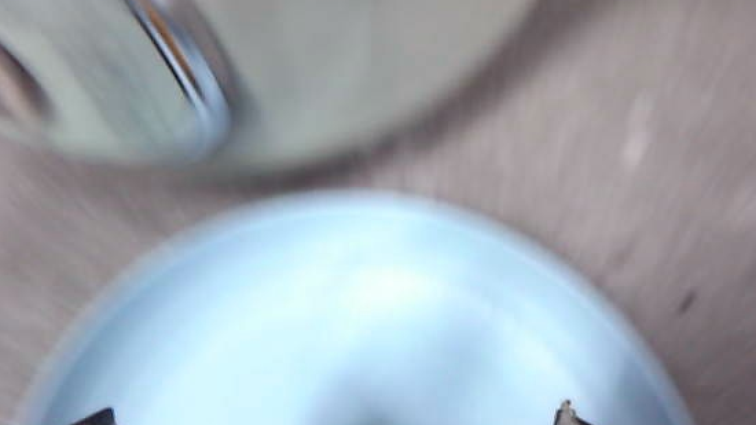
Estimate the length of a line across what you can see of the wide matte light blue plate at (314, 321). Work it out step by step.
Actual size ≈ 19.1 cm
Opposite edges: (29, 413), (685, 413)
Apparent size = 685 − 29 = 656 px
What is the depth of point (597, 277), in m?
0.208
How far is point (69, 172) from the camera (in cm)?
24.6
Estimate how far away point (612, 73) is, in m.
0.228
